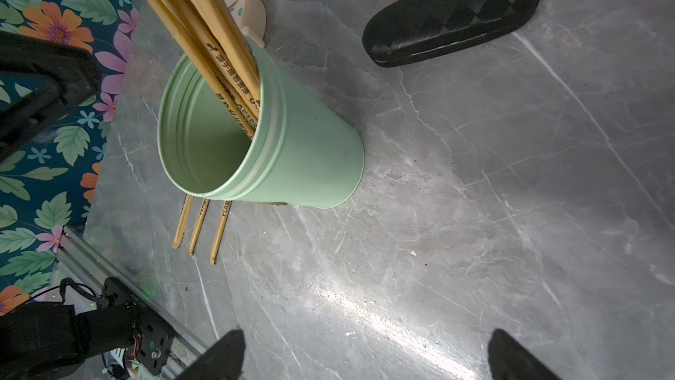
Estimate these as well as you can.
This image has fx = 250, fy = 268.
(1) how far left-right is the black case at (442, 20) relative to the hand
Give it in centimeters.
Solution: Should be 7.5 cm right.
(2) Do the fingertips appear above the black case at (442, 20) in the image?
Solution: No.
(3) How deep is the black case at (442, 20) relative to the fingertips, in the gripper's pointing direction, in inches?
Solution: 8.4 in in the pointing direction.
